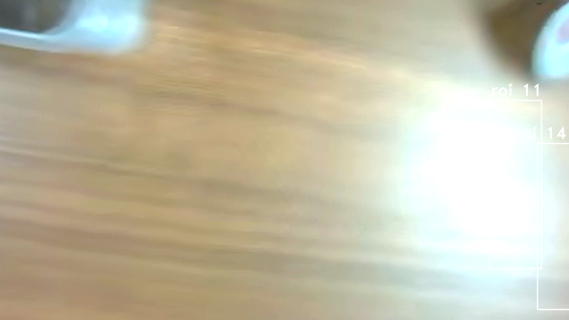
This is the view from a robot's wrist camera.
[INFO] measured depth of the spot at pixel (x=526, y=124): 0.318 m
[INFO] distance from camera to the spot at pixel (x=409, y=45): 0.312 m
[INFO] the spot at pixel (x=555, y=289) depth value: 0.331 m
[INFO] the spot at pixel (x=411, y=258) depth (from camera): 0.326 m
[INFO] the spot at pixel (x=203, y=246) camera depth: 0.323 m
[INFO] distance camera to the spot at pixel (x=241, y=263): 0.324 m
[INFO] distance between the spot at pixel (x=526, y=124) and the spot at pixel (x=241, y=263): 0.217 m
